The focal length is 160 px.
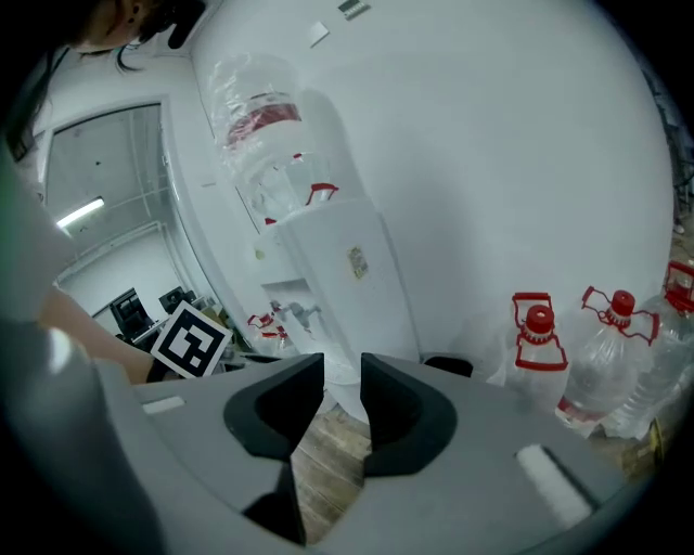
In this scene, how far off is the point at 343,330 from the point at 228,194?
1.047 metres

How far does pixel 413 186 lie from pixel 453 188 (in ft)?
0.320

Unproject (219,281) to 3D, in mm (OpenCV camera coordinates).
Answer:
(-758, 42, 824)

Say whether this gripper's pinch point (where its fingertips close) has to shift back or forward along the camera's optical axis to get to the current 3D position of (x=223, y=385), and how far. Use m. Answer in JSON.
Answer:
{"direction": "back", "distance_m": 0.052}

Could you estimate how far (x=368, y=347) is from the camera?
34.3cm

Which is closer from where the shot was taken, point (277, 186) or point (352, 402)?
point (277, 186)

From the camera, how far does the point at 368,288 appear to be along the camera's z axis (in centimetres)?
36.4

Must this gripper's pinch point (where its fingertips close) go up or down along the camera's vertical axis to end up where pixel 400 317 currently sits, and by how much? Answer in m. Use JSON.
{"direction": "down", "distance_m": 0.077}

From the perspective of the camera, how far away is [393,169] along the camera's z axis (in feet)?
1.215

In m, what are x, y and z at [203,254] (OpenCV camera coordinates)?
(-0.837, -0.116, 0.764)

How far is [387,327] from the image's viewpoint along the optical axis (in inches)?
16.15

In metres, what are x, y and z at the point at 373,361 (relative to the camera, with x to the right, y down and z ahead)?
(0.016, 0.053, 0.092)

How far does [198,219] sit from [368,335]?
1.110 m

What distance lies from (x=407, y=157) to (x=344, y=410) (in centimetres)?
102.9

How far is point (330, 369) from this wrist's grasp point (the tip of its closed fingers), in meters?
0.388

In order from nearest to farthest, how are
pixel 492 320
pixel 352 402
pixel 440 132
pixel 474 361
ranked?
pixel 440 132 → pixel 492 320 → pixel 474 361 → pixel 352 402

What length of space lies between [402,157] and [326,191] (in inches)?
8.20

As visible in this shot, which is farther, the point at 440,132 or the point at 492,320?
the point at 492,320

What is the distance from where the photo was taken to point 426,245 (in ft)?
1.374

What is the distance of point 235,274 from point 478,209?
117.0 centimetres

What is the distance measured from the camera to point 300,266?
26.2cm

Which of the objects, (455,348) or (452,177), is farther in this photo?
(455,348)

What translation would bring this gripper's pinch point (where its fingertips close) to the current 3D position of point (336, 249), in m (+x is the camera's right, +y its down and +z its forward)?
(-0.014, -0.099, 0.198)

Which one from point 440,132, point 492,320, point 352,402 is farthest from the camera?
point 352,402

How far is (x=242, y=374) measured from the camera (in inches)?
2.62

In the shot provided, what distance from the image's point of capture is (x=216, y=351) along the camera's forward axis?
125 mm

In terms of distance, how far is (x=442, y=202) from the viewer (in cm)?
34.7
